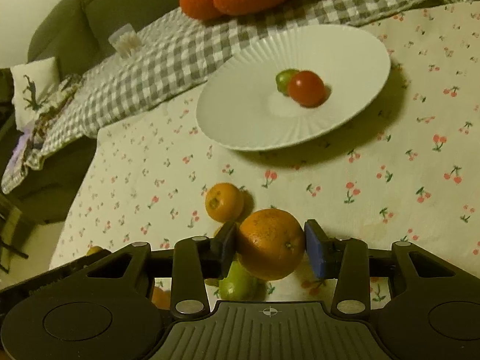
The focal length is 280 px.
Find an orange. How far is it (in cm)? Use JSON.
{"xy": [271, 239], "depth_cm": 12.0}
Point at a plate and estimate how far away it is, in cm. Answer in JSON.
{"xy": [243, 112], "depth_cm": 30.0}
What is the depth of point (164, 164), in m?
0.341
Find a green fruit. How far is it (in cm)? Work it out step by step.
Pixel: (284, 77)
Edge pixels: (279, 91), (289, 68)
Apparent size = sqrt((289 - 279)^2 + (91 - 68)^2) = 25 px
Real size: about 2.8 cm
Depth = focal length * real size / apparent size = 280 * 2.8 / 25 = 31.4 cm
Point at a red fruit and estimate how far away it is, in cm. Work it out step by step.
Pixel: (306, 89)
Edge pixels: (292, 76), (322, 101)
Apparent size = sqrt((322 - 292)^2 + (101 - 76)^2) = 39 px
Real size: about 4.0 cm
Depth = focal length * real size / apparent size = 280 * 4.0 / 39 = 28.7 cm
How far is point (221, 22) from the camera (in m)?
0.426
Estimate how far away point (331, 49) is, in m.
0.305
